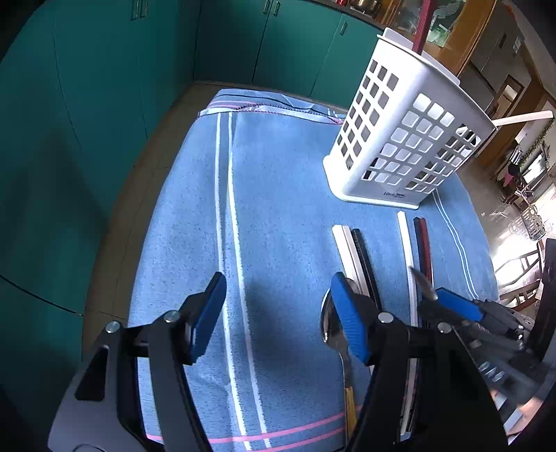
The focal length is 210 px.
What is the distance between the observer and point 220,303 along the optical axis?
0.332 ft

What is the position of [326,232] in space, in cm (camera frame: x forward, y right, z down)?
(18.6, 4.3, 1.1)

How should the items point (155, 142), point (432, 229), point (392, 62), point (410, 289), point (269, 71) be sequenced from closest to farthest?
point (392, 62) → point (410, 289) → point (432, 229) → point (155, 142) → point (269, 71)

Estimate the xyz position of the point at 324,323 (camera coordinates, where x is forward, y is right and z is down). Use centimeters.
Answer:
(13.8, 3.3, 7.4)

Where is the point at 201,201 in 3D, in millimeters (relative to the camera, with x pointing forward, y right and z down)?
(169, -63, -16)

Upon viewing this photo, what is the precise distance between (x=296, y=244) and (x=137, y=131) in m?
0.836

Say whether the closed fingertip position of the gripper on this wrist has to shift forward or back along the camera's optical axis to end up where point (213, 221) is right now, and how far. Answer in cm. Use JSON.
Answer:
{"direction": "forward", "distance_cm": 3.2}

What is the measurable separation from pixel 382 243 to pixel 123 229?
742 mm

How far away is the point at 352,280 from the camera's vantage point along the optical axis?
16.2 cm

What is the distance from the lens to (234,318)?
0.423 feet

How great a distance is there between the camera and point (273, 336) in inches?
5.05

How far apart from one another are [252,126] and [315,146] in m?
0.079

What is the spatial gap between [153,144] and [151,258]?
0.904 m

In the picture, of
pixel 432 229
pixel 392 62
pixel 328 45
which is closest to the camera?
pixel 392 62

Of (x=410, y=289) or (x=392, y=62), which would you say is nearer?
(x=392, y=62)

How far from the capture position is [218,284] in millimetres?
104

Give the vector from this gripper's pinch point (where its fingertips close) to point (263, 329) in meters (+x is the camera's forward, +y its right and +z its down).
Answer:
(-0.001, -0.009, 0.037)

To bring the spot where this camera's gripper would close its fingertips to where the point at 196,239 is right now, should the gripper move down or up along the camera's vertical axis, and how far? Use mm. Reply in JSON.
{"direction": "up", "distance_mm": 21}

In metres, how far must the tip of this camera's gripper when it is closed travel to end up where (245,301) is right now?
0.031

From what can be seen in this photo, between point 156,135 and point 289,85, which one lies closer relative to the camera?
point 156,135

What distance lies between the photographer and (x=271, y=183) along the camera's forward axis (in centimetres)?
19.7

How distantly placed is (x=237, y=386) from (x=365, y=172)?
0.198 m

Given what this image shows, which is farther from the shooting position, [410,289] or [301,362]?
[410,289]

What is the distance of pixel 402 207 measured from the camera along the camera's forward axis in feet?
0.755

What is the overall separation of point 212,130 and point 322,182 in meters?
0.134

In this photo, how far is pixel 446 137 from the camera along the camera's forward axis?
136mm

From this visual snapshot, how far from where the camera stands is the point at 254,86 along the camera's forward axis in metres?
1.261
